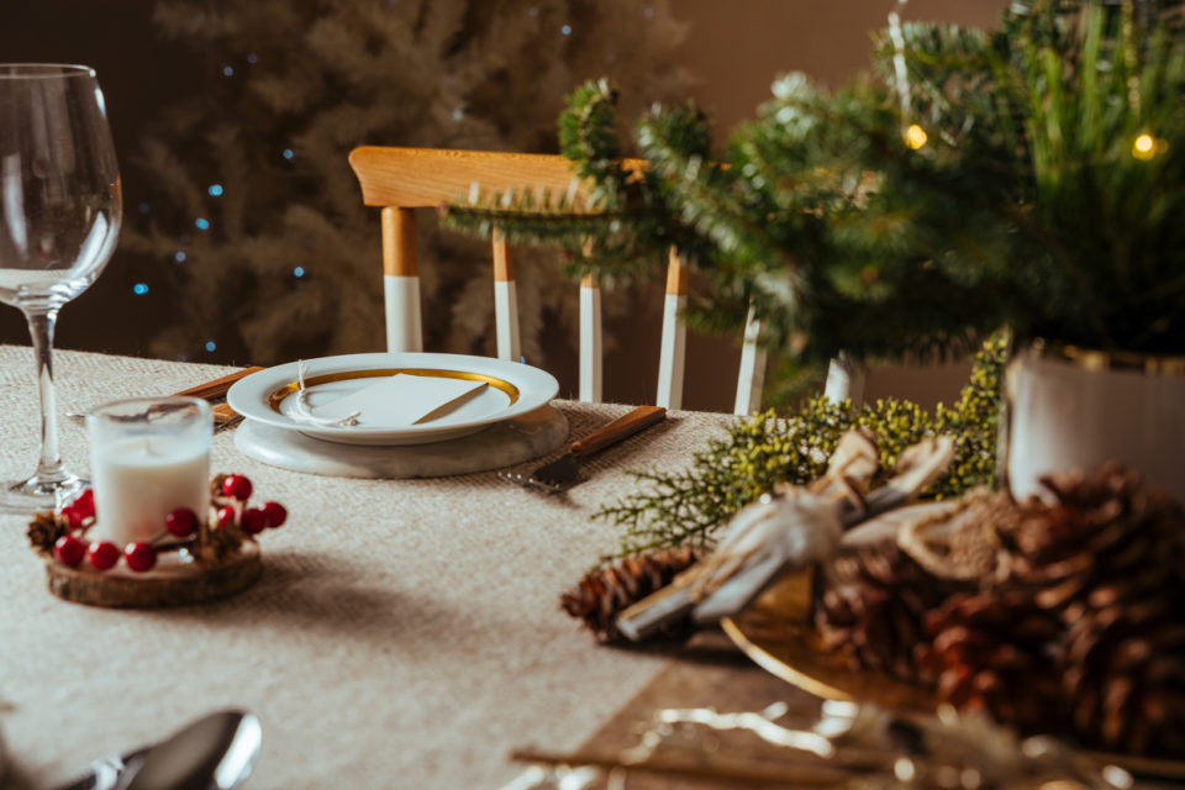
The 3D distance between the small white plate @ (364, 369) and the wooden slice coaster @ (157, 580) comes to 0.406 meters.
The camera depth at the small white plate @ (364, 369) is 1.314 meters.
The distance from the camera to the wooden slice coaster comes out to 0.933 meters.
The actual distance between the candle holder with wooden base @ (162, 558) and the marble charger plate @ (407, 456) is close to 0.229 meters.
